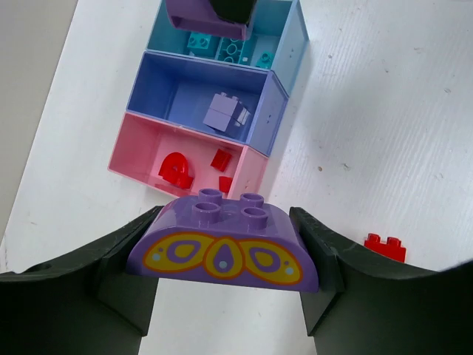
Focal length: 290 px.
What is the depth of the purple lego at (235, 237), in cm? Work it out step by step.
True span ≈ 4.9 cm
Endpoints: (148, 229), (304, 245)
Span in the image = √((304 − 148)² + (245 − 229)²) = 157 px
Distance = focal length × true span ÷ span in the image = 290 × 4.9 ÷ 157 = 9.1 cm
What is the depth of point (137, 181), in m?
0.326
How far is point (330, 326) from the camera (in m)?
0.085
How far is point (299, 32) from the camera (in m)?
0.306
